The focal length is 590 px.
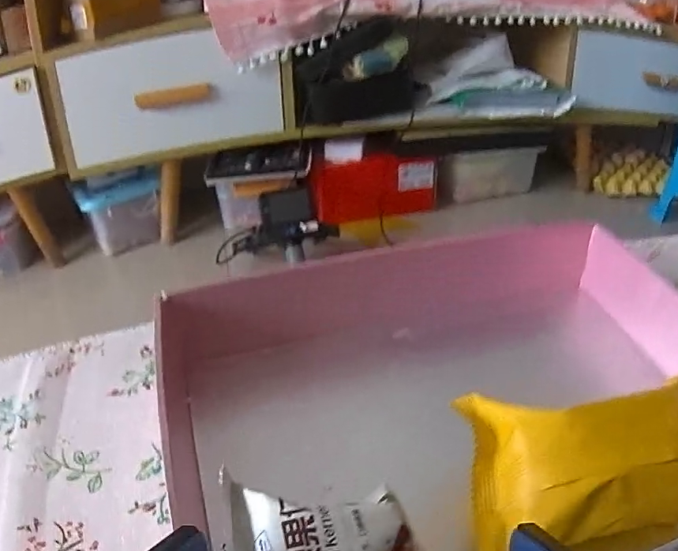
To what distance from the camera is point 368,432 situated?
261 millimetres

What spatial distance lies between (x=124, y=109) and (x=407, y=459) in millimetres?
851

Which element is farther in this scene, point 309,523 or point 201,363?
point 201,363

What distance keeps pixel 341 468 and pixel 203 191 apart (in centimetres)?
95.4

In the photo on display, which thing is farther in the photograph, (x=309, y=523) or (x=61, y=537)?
(x=61, y=537)

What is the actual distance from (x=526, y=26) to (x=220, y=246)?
75.8 cm

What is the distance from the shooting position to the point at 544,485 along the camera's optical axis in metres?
0.18

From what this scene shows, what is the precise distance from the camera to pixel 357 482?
236 mm

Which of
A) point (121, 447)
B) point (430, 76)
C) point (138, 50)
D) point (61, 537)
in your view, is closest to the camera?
point (61, 537)

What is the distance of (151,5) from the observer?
88.1 centimetres

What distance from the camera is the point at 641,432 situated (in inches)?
7.72

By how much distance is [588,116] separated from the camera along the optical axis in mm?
1101

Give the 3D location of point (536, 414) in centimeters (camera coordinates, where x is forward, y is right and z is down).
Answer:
(20.5, 7.3, 4.9)

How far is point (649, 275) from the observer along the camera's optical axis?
290 millimetres

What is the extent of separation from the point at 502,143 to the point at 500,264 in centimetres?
87.5

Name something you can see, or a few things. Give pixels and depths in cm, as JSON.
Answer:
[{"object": "pink box", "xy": [659, 314], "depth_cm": 28.4}, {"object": "yellow packet", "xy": [588, 472], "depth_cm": 18.3}]

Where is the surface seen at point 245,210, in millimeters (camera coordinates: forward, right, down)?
(1093, -174, -125)

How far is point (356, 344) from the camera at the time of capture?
0.31 meters
